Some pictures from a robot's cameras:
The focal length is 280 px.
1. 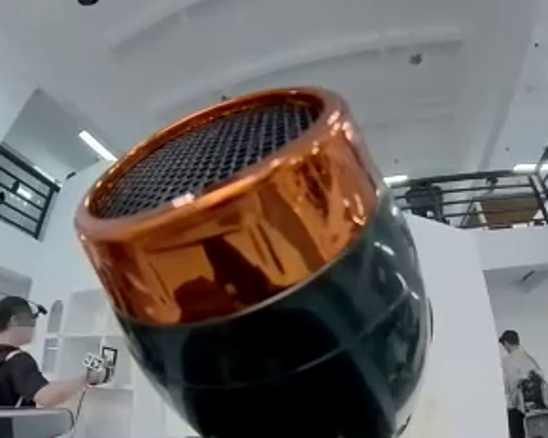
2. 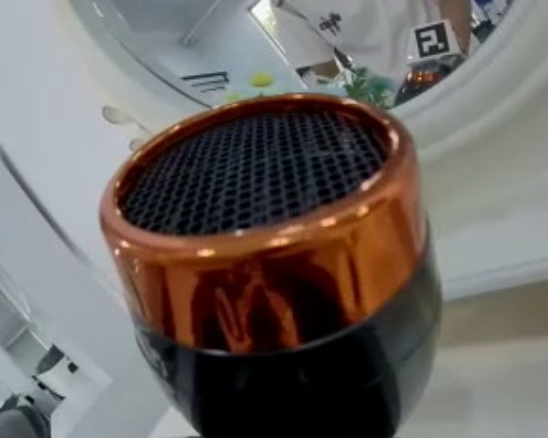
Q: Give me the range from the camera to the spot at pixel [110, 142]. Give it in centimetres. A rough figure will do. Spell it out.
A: forty-one centimetres
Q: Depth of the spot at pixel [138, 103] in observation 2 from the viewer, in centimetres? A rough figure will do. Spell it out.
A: thirty-four centimetres
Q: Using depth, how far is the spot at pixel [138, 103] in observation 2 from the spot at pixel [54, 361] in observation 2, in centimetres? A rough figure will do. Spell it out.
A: two hundred fifty-nine centimetres
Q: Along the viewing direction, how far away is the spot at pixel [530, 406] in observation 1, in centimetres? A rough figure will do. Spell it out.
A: one hundred forty-eight centimetres
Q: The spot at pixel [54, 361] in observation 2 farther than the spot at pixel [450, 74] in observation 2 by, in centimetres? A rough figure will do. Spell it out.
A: one hundred sixty-five centimetres
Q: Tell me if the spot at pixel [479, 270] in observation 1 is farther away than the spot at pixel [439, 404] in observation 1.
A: yes
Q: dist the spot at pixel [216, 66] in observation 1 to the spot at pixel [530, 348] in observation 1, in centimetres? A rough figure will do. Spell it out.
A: five hundred eighty-one centimetres
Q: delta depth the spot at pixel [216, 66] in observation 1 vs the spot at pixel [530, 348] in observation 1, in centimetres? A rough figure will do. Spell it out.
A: one hundred seventy-two centimetres
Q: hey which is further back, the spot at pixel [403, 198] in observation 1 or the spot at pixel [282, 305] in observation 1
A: the spot at pixel [403, 198] in observation 1
